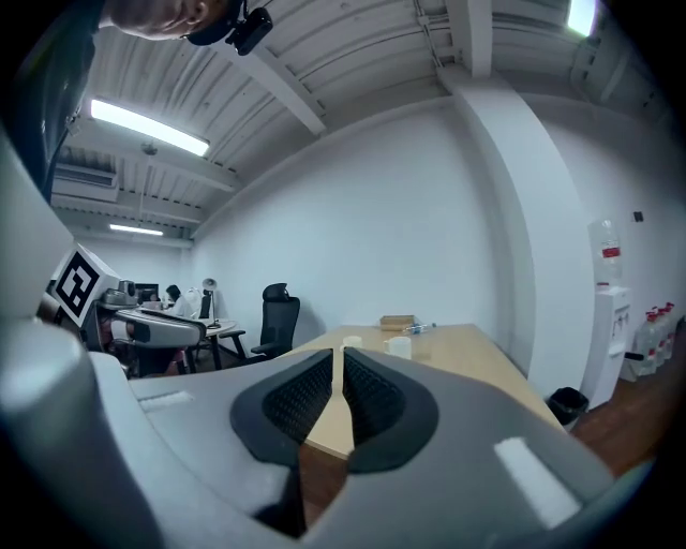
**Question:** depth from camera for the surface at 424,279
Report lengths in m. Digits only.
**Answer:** 1.00

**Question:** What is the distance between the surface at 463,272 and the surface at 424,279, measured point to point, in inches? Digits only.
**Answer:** 10

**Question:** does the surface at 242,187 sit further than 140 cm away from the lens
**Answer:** yes

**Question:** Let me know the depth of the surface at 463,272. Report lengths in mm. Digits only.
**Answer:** 879

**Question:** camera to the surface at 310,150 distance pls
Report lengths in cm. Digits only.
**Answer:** 143

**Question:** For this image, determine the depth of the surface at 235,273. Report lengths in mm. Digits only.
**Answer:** 2072

